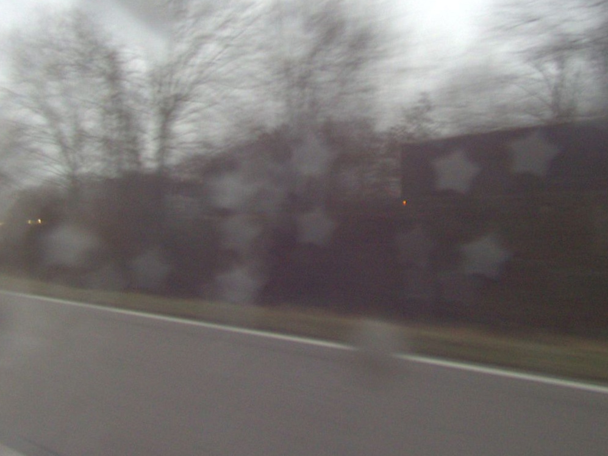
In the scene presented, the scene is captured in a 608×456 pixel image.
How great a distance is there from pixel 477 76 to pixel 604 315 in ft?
19.2

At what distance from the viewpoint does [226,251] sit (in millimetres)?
13589

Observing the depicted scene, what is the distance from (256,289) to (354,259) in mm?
2462

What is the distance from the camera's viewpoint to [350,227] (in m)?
11.5

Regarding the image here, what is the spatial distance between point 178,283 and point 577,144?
888 cm

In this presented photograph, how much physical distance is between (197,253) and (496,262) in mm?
6858

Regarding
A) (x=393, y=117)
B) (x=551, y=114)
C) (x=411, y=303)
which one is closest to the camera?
(x=411, y=303)

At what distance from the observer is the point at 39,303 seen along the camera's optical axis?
35.6ft

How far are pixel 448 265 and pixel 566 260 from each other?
1.99 metres

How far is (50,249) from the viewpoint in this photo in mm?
18668

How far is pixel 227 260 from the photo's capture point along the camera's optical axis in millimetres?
14311

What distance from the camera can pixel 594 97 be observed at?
37.6 ft

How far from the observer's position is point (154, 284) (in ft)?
53.2

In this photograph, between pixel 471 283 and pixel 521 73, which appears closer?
pixel 471 283

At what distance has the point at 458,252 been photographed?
11.0 m

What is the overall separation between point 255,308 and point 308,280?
6.67 feet

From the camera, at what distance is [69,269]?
57.4ft

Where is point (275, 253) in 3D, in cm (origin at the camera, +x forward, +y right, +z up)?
(1419, -68, -59)

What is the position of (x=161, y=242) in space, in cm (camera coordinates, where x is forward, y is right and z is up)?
(1618, -384, -37)

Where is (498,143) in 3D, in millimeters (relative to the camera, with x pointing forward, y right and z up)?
(12062, 3790, 1605)

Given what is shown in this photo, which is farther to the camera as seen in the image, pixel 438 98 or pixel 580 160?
pixel 438 98

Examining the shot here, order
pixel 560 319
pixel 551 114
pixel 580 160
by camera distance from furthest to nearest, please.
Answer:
pixel 551 114, pixel 580 160, pixel 560 319

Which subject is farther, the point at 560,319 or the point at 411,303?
the point at 411,303
